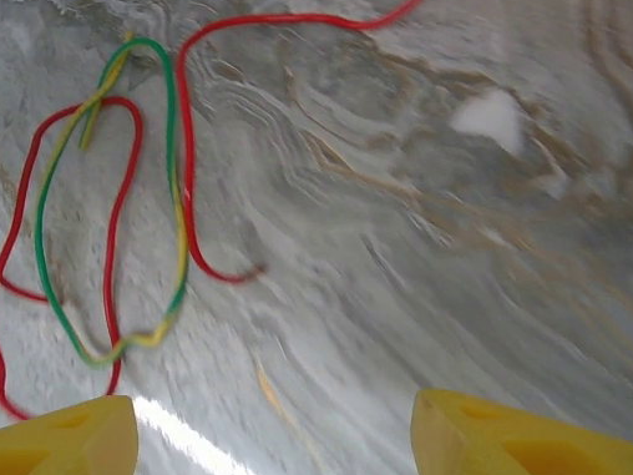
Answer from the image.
[request] Tell me whether the small white scrap at (489, 115) is left or right of the end effector.
[reply] Pretty sure it's right.
[request] how far forward must the claw go to be level with the small white scrap at (489, 115)
[centimeters]
[reply] Looks like 8.3 centimetres.
[request] Tell me whether the hand should shift up or down, as the wrist camera sees it, to point at the small white scrap at (489, 115).
[reply] Shift up, then it points at the small white scrap at (489, 115).
